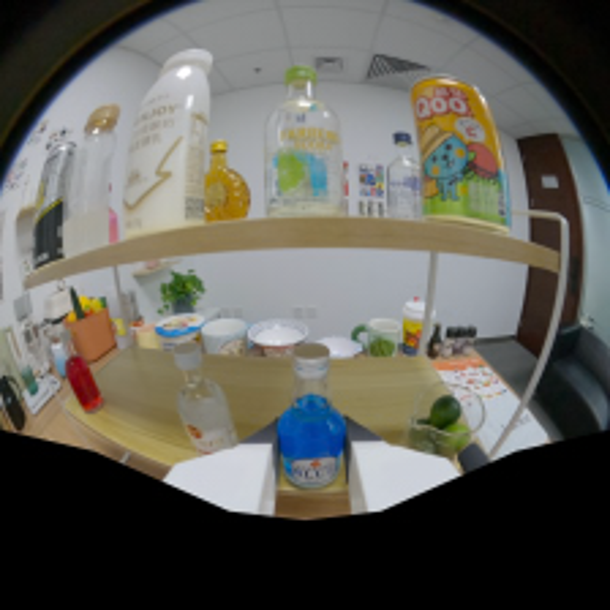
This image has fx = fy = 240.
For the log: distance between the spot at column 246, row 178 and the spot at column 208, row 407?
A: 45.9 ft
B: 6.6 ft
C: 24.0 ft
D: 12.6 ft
B
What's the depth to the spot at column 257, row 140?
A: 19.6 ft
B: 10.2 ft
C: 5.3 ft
C
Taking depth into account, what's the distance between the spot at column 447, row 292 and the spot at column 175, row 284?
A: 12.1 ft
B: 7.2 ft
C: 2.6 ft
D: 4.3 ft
B
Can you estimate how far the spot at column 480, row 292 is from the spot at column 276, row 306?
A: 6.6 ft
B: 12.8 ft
A
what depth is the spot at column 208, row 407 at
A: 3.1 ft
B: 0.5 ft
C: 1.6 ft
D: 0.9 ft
B
